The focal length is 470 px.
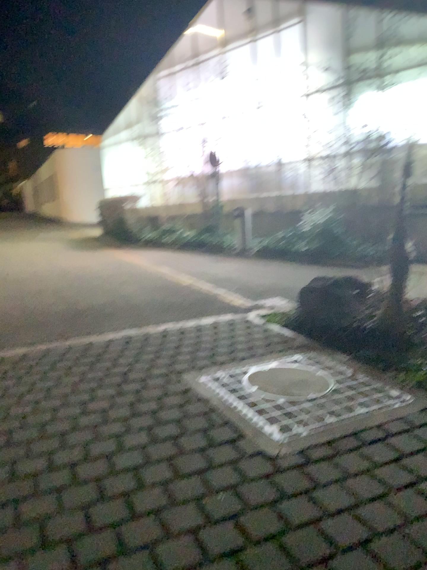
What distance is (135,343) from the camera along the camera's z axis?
4.62 metres

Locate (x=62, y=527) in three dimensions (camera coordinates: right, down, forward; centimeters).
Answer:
(-68, 113, 215)

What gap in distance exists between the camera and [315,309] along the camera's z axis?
16.1ft

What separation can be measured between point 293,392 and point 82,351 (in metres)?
2.08

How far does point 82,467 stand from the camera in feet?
8.47

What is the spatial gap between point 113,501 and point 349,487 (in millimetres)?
1164

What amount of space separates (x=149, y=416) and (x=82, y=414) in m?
0.47

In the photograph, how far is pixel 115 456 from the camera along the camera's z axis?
2.68 m

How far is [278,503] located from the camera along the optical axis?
2246 mm

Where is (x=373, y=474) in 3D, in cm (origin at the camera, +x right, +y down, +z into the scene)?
(84, 102, 247)

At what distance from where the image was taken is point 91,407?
332 cm

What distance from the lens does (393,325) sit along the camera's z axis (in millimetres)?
4406

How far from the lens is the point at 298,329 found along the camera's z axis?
4.82 m

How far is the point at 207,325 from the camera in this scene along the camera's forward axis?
4910 mm

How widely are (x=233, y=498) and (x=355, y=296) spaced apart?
9.79 ft

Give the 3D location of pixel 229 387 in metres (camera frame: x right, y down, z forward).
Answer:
(0.12, 0.81, 3.55)

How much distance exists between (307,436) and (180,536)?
1.10 m

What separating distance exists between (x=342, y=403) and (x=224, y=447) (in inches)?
39.7
